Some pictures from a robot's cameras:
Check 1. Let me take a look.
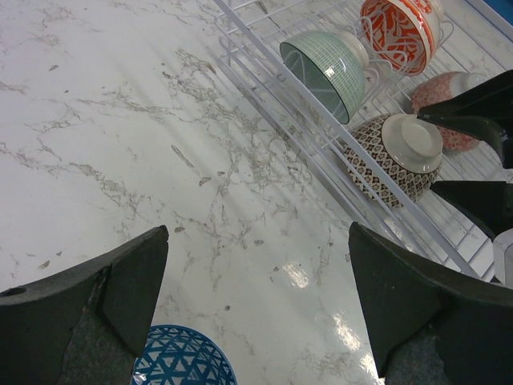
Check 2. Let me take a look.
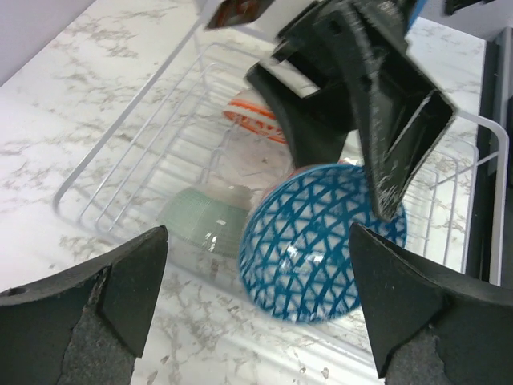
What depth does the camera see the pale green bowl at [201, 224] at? 271 mm
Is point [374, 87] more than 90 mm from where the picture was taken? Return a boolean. True
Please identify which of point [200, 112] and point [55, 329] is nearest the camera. Point [55, 329]
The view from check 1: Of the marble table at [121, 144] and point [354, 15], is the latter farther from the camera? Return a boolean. True
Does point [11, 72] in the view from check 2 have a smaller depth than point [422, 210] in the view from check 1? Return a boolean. False
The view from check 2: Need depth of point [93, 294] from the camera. 83 mm
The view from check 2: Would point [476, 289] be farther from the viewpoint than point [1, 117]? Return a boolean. False
